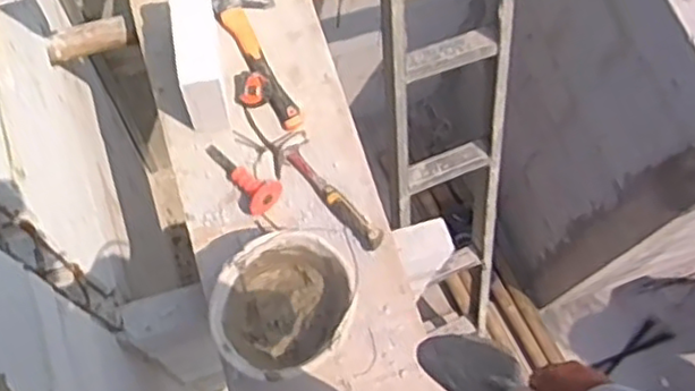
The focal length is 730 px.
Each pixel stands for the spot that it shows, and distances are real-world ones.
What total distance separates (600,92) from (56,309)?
1.655 meters

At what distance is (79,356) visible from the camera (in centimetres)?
112.6

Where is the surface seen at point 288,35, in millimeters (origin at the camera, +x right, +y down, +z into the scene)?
(-126, -339, 1551)

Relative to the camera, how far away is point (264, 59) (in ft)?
5.005

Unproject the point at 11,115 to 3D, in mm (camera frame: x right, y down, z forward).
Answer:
(-523, -125, 1126)

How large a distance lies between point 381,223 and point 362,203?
56mm

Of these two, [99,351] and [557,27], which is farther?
[557,27]

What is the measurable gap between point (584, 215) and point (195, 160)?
153.9cm

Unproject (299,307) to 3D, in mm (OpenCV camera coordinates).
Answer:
(-87, 204, 1332)

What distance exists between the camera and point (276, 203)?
4.712 ft

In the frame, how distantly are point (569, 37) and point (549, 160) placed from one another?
0.477 metres

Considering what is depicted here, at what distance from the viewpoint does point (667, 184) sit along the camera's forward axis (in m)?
2.023

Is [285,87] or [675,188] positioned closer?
[285,87]

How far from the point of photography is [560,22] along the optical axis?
233.0 centimetres

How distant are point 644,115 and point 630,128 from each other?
8.5 cm

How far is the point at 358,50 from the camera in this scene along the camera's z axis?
291.3 centimetres

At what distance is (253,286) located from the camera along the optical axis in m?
1.365

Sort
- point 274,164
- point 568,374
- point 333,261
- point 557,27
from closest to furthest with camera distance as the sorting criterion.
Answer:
1. point 568,374
2. point 333,261
3. point 274,164
4. point 557,27

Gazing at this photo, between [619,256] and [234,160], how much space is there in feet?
5.042

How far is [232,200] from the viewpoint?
1.451m

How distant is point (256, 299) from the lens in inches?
53.20

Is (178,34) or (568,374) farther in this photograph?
(178,34)

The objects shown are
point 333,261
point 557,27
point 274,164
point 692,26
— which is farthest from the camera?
point 557,27
